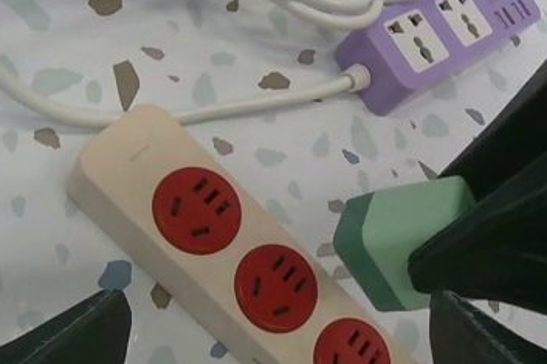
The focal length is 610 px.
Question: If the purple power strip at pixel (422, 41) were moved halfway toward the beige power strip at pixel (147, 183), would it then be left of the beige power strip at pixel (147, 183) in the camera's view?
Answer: No.

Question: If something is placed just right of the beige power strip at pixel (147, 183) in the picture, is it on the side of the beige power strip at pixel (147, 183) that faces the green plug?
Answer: Yes.

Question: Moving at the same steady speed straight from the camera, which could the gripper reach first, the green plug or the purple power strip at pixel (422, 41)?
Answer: The green plug.

